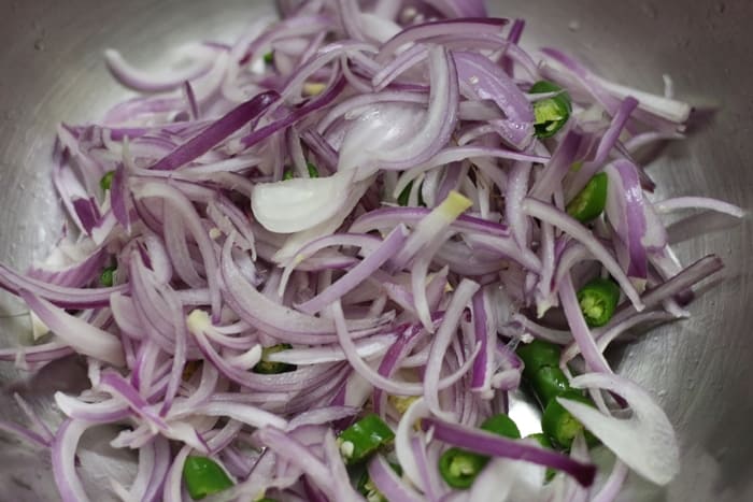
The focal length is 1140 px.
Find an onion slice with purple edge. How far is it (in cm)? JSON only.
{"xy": [507, 448], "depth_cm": 28.1}
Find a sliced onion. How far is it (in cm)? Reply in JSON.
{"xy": [633, 431], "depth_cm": 29.5}
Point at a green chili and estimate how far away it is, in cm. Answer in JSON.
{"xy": [472, 461], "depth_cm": 28.7}
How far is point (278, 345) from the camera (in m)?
0.31
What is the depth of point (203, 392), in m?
0.30
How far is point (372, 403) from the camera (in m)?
0.31
